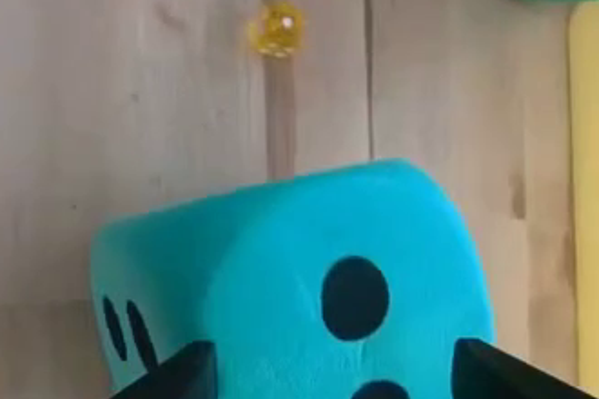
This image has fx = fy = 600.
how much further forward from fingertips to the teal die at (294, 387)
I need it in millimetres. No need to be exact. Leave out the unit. 11
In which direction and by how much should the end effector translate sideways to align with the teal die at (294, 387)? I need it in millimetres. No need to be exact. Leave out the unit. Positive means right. -10
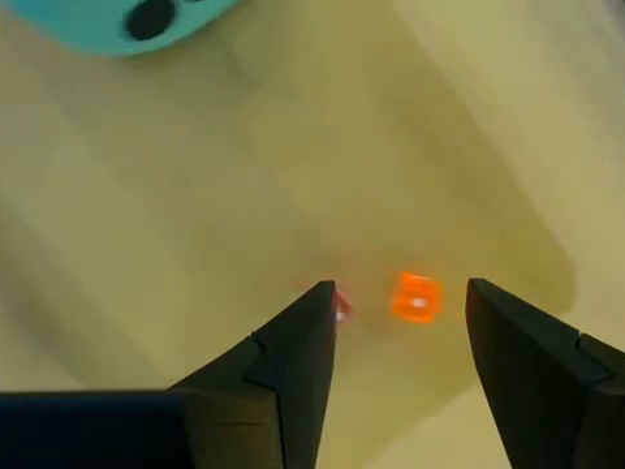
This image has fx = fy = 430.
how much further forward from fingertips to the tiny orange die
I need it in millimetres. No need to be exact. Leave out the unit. 44
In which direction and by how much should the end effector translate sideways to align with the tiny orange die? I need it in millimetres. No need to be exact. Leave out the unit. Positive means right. 5
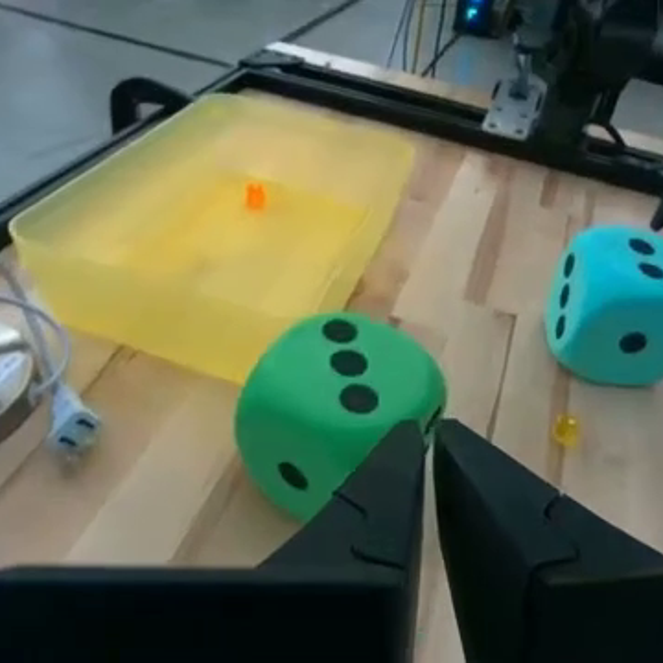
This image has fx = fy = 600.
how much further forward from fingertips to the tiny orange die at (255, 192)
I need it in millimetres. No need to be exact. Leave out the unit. 410
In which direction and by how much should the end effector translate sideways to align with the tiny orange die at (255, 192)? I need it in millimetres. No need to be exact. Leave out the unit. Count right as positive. -112
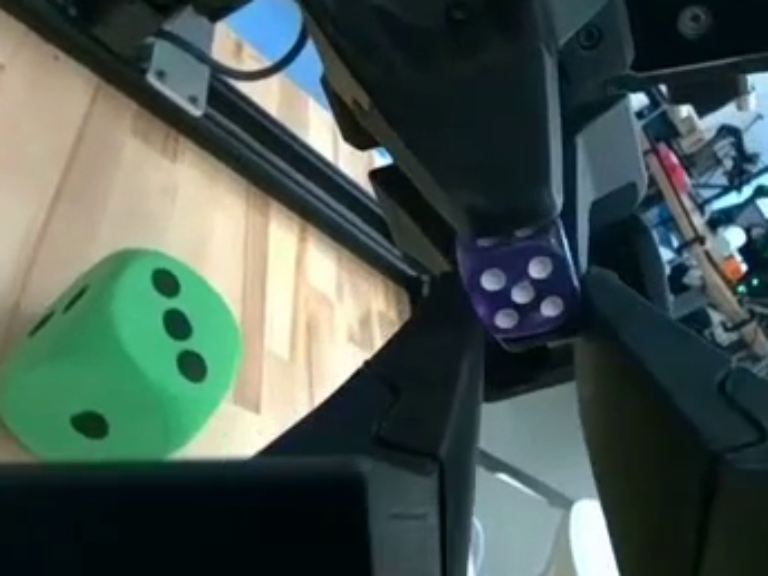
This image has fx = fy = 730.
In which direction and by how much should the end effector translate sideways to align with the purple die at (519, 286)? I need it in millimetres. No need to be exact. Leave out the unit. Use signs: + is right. -5
